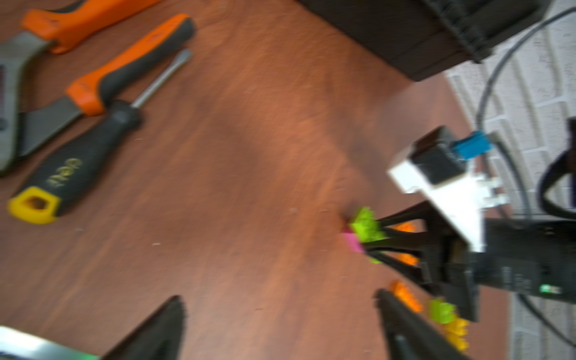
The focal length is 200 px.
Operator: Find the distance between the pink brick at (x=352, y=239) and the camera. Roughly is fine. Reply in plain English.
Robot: The distance from the camera to the pink brick at (x=352, y=239) is 26 centimetres.
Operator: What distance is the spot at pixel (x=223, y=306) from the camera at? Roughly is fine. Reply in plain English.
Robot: Relative to the camera, the spot at pixel (x=223, y=306) sits at a depth of 18 centimetres.
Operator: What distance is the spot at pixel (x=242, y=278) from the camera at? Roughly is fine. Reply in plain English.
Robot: The camera sees the spot at pixel (x=242, y=278) at a depth of 19 centimetres.
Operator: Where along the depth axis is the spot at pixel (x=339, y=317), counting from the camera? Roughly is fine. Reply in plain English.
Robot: The camera is separated from the spot at pixel (x=339, y=317) by 25 centimetres.
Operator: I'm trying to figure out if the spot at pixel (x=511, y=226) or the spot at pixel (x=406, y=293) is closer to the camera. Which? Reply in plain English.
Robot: Of the spot at pixel (x=406, y=293) and the spot at pixel (x=511, y=226), the one nearer the lens is the spot at pixel (x=511, y=226).
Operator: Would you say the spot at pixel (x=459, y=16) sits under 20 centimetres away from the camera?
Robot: No.
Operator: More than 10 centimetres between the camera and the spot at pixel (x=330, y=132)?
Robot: Yes.
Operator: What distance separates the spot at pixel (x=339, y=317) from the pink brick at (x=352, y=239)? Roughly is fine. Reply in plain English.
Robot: Taking depth into account, the spot at pixel (x=339, y=317) and the pink brick at (x=352, y=239) are 9 centimetres apart.
